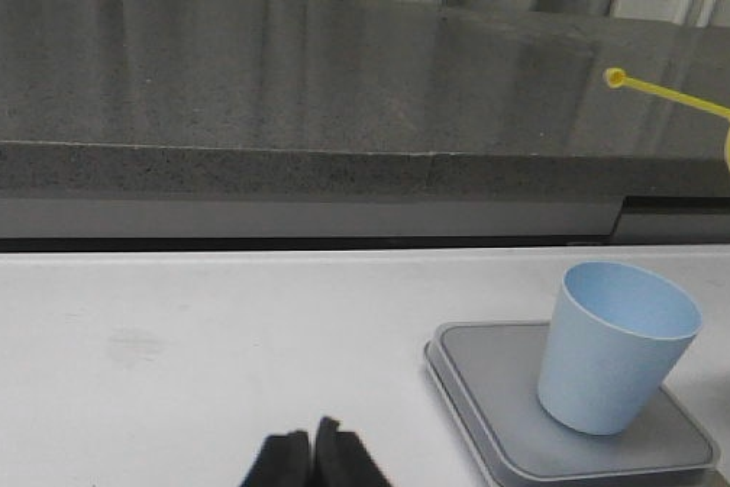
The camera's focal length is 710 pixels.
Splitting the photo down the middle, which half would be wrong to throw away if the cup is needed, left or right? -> right
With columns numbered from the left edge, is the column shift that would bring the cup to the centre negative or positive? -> negative
